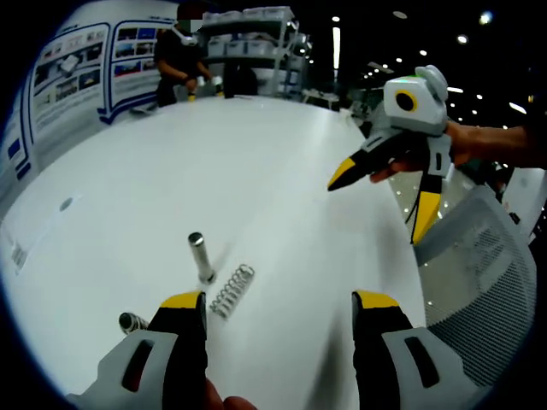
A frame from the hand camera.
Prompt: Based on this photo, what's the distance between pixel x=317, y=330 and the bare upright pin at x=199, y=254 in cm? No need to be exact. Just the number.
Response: 11

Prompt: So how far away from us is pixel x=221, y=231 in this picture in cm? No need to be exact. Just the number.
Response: 20

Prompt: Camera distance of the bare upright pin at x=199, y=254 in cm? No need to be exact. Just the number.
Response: 12

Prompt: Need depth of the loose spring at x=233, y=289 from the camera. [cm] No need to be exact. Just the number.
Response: 15

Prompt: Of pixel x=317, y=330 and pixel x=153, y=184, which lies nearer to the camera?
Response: pixel x=317, y=330

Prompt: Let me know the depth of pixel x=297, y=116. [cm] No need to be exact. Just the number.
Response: 78

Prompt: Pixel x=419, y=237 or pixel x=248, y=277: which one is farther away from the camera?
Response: pixel x=248, y=277

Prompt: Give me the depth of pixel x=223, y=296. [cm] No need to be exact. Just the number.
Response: 14

